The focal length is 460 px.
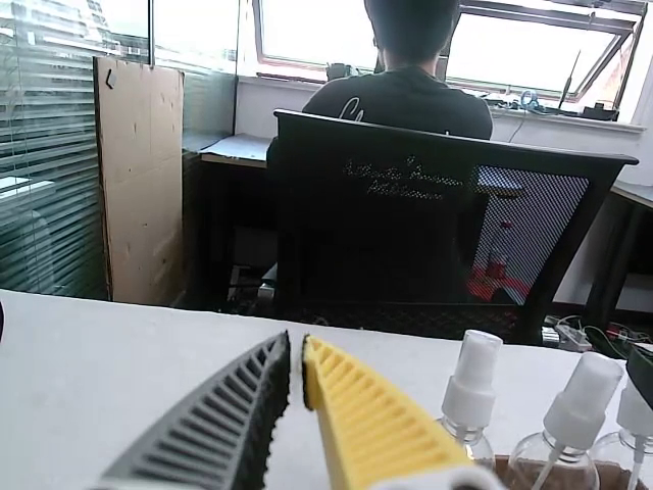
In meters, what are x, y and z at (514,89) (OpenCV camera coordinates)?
(0.909, -0.761, 2.236)

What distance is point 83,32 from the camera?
90.1 cm

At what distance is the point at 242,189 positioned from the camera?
79.26 inches

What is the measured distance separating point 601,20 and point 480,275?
1971mm

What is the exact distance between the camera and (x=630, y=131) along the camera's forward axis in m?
2.045

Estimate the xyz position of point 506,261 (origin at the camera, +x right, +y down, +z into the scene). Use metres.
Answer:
(0.279, 0.023, 0.717)

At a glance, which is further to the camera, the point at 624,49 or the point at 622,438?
the point at 624,49

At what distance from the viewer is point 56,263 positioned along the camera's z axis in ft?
3.011

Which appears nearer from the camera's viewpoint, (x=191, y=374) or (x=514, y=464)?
(x=514, y=464)

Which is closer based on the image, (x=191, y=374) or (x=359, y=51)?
(x=191, y=374)

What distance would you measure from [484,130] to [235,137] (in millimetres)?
1331

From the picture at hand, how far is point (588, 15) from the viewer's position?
2059mm

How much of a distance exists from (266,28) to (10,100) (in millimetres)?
1655

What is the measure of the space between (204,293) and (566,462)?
65.80 inches

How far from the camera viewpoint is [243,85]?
203.1 centimetres

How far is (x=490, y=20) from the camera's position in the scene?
2.149 metres

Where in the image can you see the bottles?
(469, 388)

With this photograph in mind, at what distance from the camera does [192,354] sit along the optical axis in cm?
43.8
